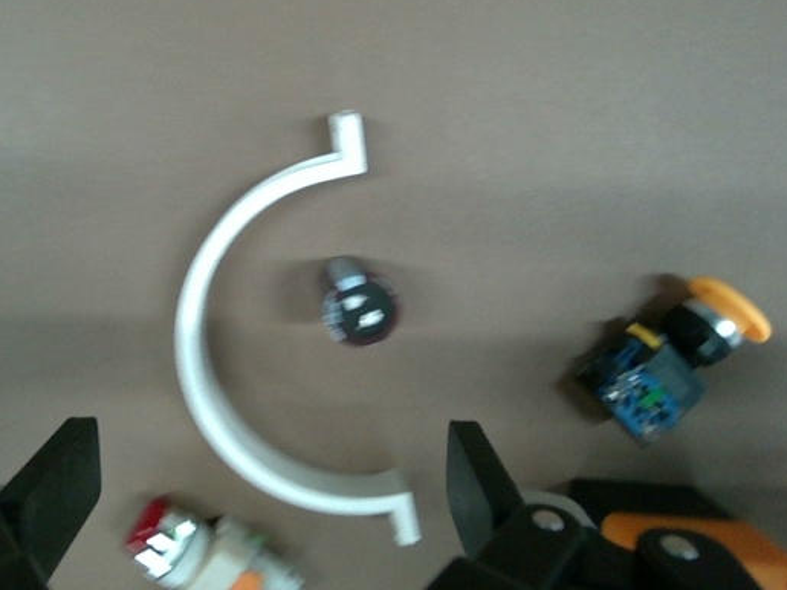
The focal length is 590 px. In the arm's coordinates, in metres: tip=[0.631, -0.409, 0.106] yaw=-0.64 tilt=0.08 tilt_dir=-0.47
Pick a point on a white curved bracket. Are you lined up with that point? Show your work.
White curved bracket: pixel (314, 489)
Going straight down, the gripper lands at: (269, 344)
Gap right in the picture ≈ 0.019 m
Gap up in the picture ≈ -0.063 m
Picture right, in the arm's axes = (cos(yaw), sin(yaw)) = (cos(-0.64), sin(-0.64)) = (0.802, -0.597)
Picture up, in the arm's axes = (-sin(yaw), cos(yaw)) = (0.597, 0.802)
Move = gap right × picture right + gap up × picture up = 0.019 × (0.802, -0.597) + (-0.063) × (0.597, 0.802) = (-0.022, -0.062) m
New position = tip + move = (0.631, -0.409) + (-0.022, -0.062) = (0.609, -0.471) m
Distance to move = √((-0.022)² + (-0.062)²) = 0.066 m
Lined up (within 0.02 m)? 0.066 ≥ 0.02, so no
